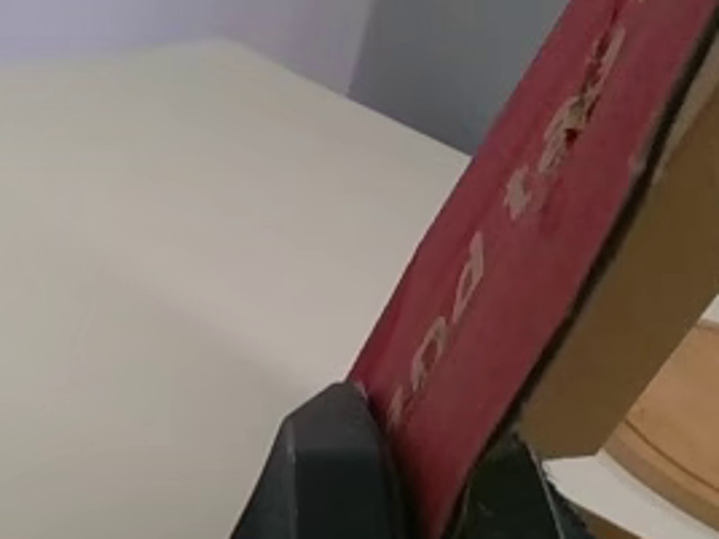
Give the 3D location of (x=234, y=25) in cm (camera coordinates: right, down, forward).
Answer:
(-10.4, -20.1, 88.5)

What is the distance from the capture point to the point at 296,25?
937 mm

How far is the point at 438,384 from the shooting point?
0.076 m

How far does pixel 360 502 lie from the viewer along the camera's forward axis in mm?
69

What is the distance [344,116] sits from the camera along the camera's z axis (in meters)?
0.826

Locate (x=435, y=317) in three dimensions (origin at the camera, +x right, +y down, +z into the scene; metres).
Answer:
(0.006, 0.004, 0.084)

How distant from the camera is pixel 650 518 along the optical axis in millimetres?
435

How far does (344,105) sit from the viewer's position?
84.7 centimetres

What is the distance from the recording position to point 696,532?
43.6cm

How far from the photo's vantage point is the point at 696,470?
1.515 ft

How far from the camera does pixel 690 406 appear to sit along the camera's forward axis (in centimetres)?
51.7

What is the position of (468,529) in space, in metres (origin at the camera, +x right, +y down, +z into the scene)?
(0.007, 0.017, 0.068)
